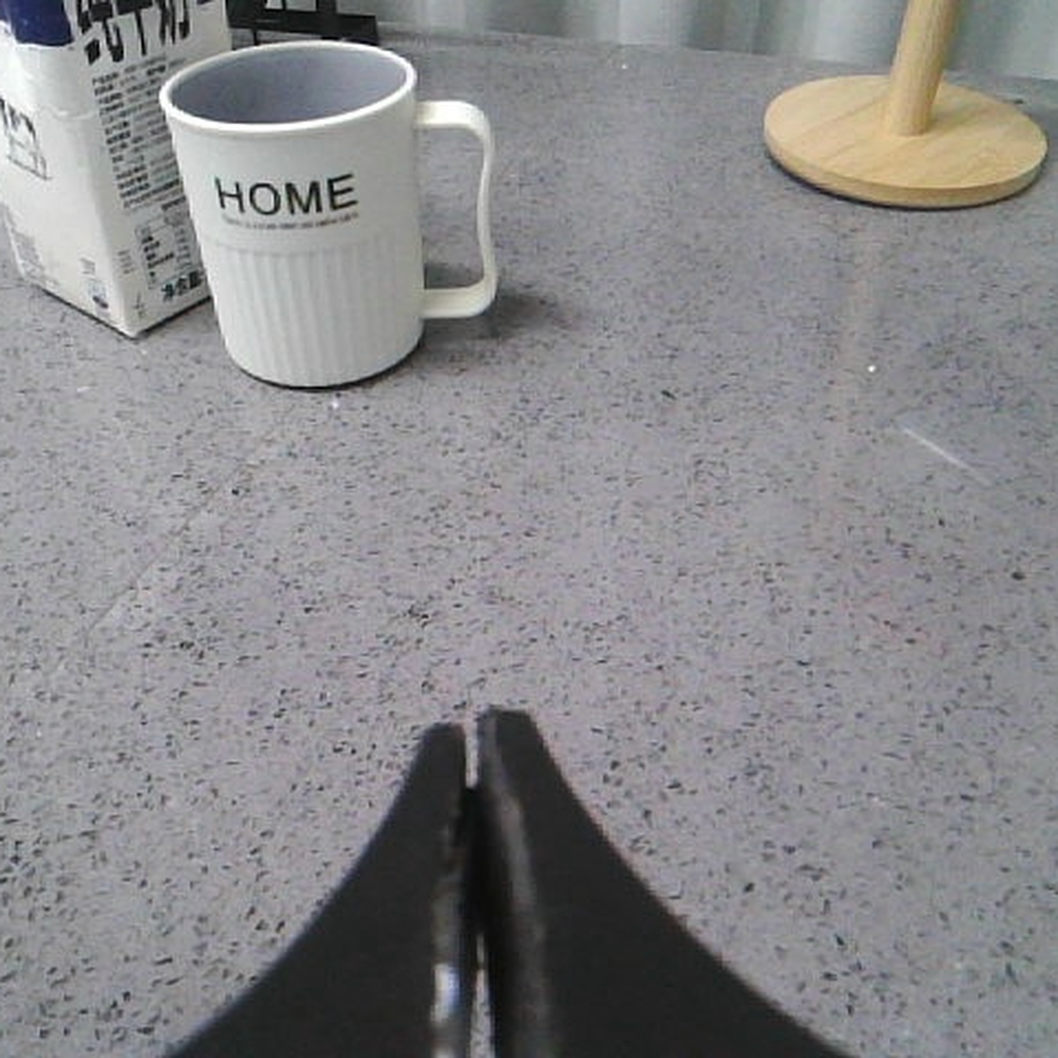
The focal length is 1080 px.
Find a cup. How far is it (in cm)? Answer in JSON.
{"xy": [292, 131], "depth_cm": 31.5}
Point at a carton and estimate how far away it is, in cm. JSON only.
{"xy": [65, 73], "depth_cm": 35.0}
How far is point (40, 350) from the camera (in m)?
0.413
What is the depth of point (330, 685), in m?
0.276
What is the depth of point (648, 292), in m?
0.428
